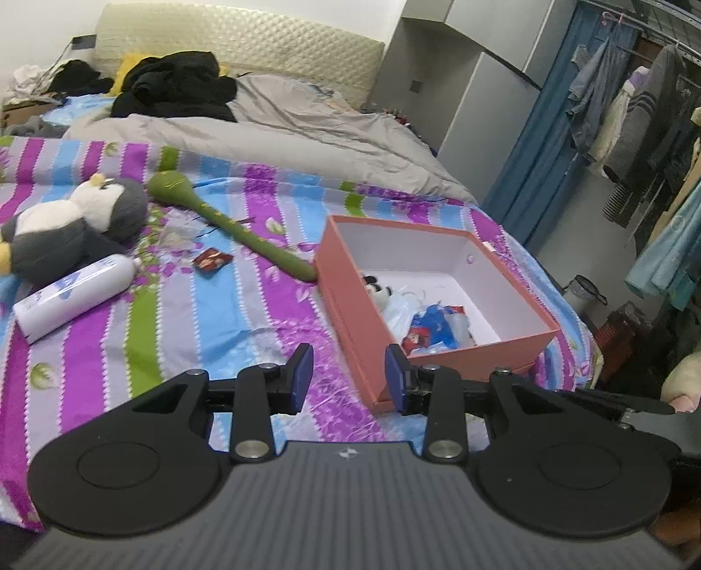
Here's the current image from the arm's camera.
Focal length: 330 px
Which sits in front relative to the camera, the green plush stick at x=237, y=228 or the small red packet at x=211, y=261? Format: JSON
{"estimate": "small red packet"}

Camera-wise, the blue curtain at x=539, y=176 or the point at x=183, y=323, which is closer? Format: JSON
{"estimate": "point at x=183, y=323"}

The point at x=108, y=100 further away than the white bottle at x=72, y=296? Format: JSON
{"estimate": true}

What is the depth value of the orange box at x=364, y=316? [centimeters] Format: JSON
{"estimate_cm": 42.5}

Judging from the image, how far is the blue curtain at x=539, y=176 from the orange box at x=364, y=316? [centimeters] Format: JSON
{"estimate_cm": 239.8}

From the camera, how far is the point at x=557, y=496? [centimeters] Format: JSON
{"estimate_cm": 4.0}

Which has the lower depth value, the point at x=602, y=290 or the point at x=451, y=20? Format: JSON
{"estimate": "point at x=451, y=20"}

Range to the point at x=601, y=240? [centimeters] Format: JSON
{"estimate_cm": 188.1}

